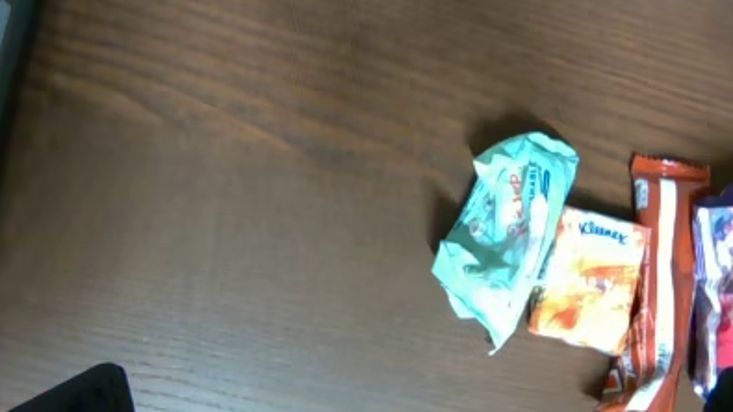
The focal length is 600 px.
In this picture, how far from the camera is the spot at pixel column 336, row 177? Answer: 345 millimetres
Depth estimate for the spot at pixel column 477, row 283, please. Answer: 304 millimetres
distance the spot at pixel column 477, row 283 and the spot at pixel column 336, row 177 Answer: 101 millimetres
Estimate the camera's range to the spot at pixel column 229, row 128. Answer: 342 millimetres
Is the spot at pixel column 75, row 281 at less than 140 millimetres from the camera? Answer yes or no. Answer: no
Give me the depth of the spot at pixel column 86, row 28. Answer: 340 millimetres
